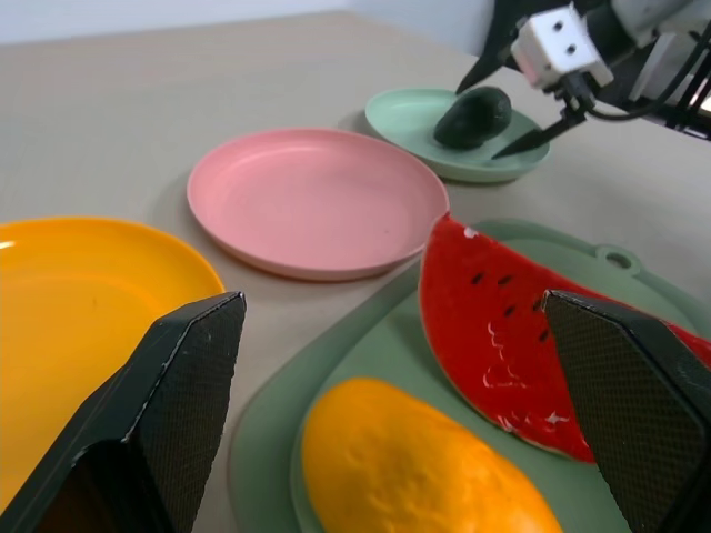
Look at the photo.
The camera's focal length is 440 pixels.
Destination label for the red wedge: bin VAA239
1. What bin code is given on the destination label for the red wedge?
VAA239
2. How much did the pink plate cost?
The photo can't tell us what the pink plate cost.
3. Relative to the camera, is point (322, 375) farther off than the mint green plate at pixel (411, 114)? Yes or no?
No
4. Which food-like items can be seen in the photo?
A watermelon slice, a yellow-orange mango-like fruit and a dark green avocado-like item
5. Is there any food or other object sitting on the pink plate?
No, the pink plate is empty.
